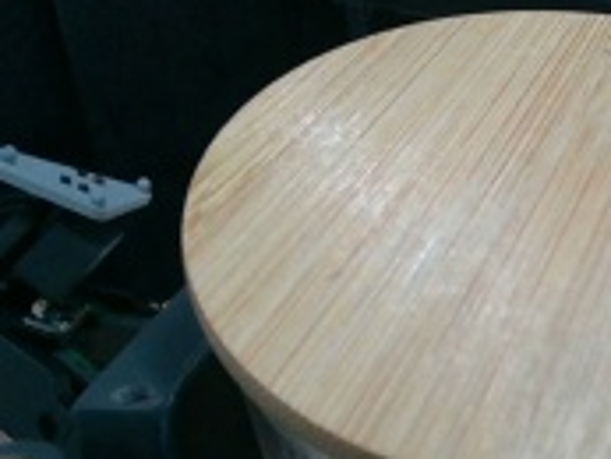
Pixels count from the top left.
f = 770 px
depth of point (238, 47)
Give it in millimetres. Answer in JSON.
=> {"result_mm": 1287}
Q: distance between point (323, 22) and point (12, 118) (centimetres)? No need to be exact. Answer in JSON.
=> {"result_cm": 50}
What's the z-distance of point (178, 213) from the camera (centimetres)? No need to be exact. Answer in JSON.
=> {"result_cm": 133}
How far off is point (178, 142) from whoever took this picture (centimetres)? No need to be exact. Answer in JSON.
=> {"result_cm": 129}
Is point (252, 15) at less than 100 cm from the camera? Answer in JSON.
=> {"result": false}
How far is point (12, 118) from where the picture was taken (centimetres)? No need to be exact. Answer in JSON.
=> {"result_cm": 117}
